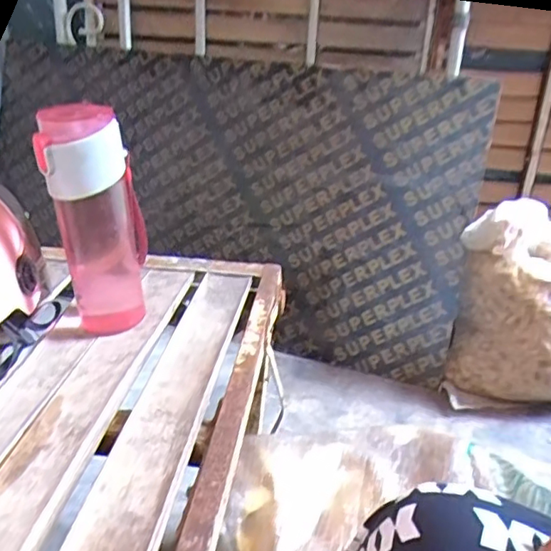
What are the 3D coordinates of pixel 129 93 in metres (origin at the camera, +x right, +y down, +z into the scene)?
(-0.345, -0.431, 1.346)

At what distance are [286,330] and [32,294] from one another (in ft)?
2.598

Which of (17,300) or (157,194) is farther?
(157,194)

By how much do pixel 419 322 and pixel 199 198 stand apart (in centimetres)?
58.5

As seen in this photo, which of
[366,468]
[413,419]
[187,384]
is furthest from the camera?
[413,419]

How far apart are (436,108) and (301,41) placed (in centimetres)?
42.5

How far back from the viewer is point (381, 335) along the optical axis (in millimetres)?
1253

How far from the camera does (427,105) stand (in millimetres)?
1222

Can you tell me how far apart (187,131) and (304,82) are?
0.313m

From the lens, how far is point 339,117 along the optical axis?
119.8 centimetres

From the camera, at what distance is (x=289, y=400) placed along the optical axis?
1.158 m

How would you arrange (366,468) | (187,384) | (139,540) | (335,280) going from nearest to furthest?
(139,540)
(187,384)
(366,468)
(335,280)

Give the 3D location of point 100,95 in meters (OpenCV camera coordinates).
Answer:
(-0.427, -0.439, 1.383)

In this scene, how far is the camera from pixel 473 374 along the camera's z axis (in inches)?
47.56

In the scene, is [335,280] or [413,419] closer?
[413,419]

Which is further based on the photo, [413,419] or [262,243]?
[262,243]

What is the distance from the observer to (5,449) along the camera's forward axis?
442 millimetres

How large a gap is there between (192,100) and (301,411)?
0.747 m

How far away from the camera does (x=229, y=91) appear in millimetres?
1287

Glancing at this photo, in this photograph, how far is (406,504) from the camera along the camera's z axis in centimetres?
35.5

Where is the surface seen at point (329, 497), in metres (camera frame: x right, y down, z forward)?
(0.063, 0.261, 0.667)

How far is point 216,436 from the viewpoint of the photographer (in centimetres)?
46.8

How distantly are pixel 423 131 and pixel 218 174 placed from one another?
46.7 centimetres
